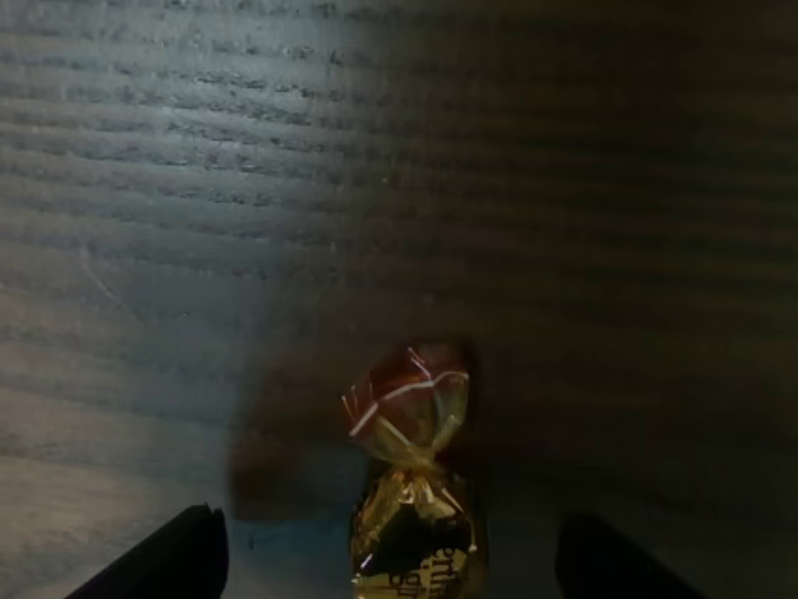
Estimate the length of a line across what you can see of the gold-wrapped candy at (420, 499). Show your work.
True span ≈ 1.7 cm
Opposite edges: (358, 502), (469, 497)
Span in the image = √((469 − 358)² + (502 − 497)²) = 111 px
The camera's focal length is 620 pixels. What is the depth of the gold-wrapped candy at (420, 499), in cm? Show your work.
Depth = focal length × true span ÷ span in the image = 620 × 1.7 ÷ 111 = 9.5 cm
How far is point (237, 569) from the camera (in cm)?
10.6
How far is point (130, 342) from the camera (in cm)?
9.3
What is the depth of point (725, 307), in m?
0.086
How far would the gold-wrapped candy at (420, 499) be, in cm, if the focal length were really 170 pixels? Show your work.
Depth = focal length × true span ÷ span in the image = 170 × 1.7 ÷ 111 = 2.6 cm
